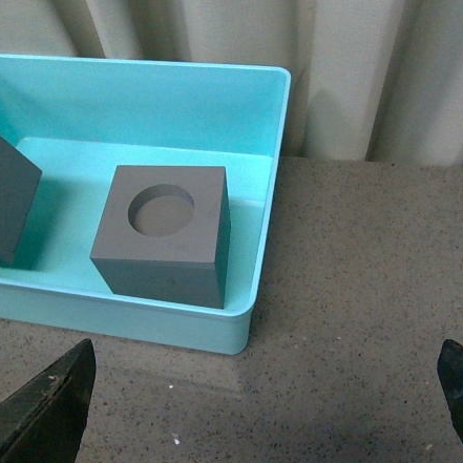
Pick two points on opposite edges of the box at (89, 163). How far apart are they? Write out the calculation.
Physical span ≈ 24.5 cm
Edge pixels: (63, 327), (106, 60)
Span in the image = √((106 − 63)² + (327 − 60)²) = 270 px
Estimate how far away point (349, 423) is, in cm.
29.9
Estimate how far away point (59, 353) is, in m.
0.34
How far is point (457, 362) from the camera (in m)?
0.09
